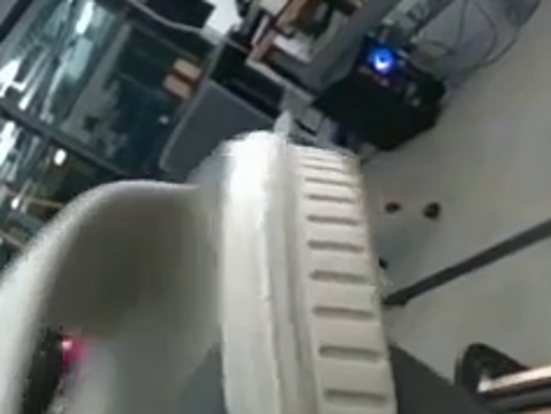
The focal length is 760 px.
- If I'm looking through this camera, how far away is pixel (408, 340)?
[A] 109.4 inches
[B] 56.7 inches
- [A] 109.4 inches
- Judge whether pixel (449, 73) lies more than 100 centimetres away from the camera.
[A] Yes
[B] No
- [A] Yes
